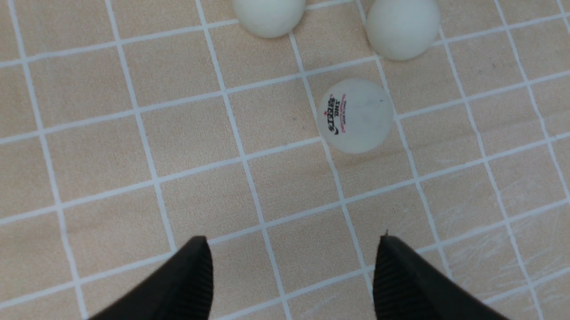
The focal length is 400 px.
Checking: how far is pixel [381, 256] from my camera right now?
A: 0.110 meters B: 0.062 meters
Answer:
A
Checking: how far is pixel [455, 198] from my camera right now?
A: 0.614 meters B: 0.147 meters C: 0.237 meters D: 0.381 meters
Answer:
C
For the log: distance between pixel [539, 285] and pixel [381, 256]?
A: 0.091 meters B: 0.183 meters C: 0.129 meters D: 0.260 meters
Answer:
B
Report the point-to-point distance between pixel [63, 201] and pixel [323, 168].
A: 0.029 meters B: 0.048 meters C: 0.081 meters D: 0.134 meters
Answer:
D
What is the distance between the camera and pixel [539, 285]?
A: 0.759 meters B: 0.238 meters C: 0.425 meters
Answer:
B
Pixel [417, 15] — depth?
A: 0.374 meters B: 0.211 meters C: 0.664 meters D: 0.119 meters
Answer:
B
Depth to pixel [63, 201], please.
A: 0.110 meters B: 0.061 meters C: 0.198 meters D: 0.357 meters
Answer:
C
